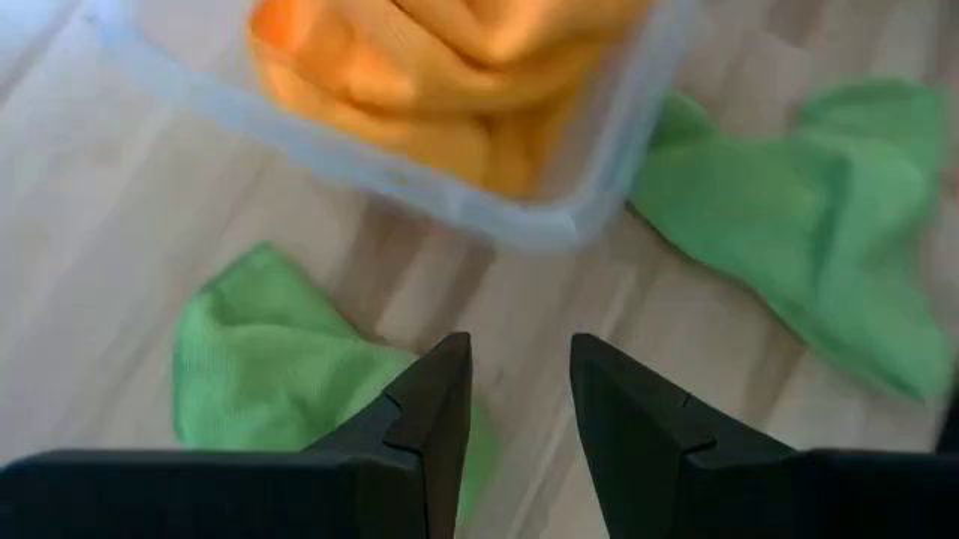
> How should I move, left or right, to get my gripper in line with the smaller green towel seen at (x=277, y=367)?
left
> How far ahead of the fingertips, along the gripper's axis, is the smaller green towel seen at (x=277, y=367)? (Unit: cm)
12.5
